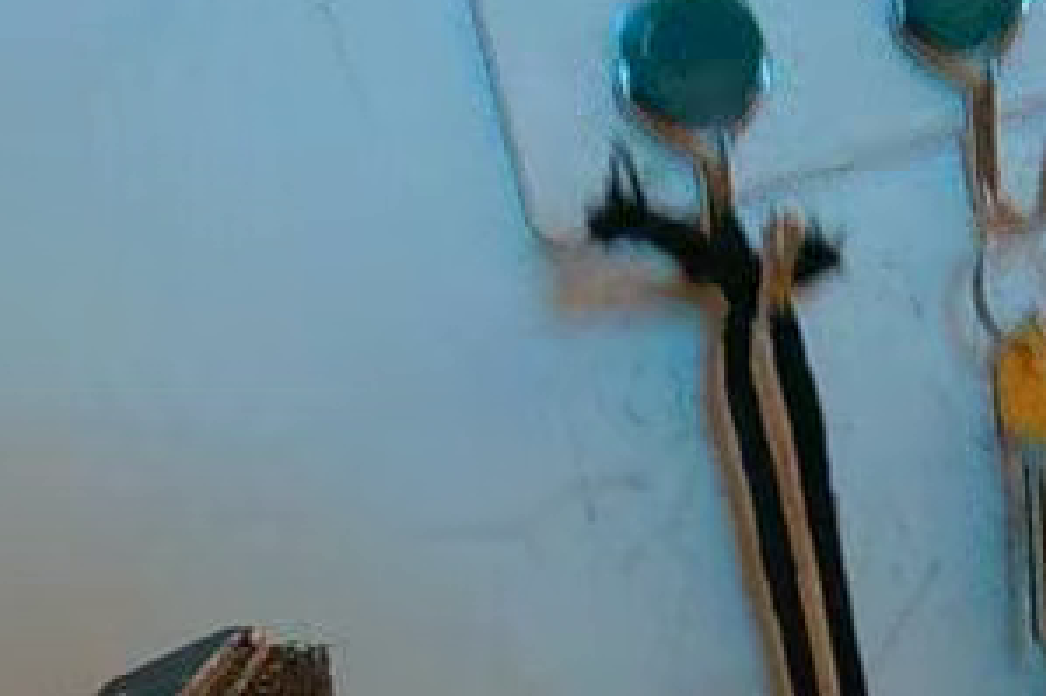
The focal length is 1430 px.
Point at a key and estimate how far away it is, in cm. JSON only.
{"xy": [1044, 400], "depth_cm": 20.5}
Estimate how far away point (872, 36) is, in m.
0.19
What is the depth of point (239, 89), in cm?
16.6
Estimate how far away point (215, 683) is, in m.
0.10
